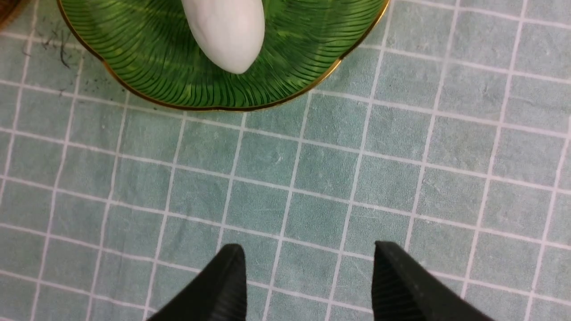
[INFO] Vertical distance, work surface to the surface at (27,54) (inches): 0.0
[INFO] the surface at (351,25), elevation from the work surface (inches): 0.8
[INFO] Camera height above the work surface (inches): 12.5
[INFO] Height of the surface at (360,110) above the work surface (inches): 0.0
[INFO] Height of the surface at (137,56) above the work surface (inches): 0.6
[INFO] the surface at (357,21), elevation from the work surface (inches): 1.0
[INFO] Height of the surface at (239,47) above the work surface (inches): 1.4
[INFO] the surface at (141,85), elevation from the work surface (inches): 1.2
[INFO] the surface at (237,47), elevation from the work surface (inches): 1.4
